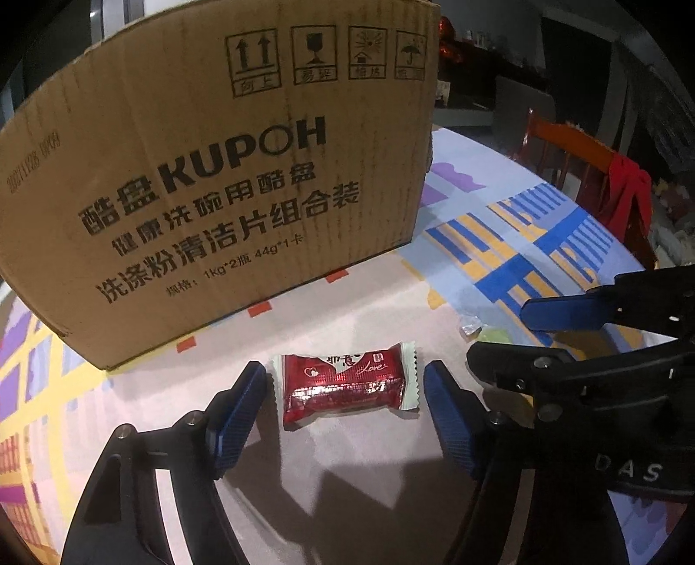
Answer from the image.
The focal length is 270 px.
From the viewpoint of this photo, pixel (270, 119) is 77 mm away.
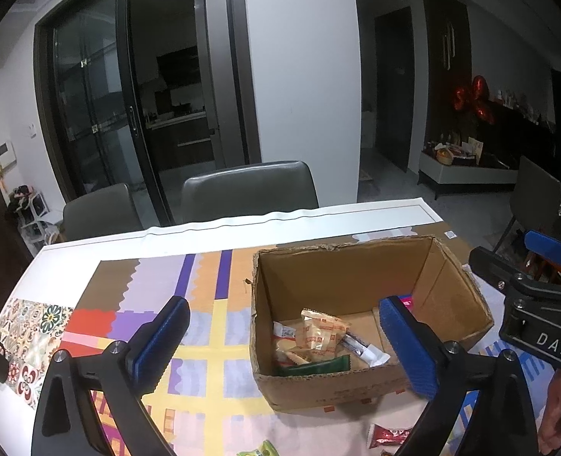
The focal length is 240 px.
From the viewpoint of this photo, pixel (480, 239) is 1469 mm away.
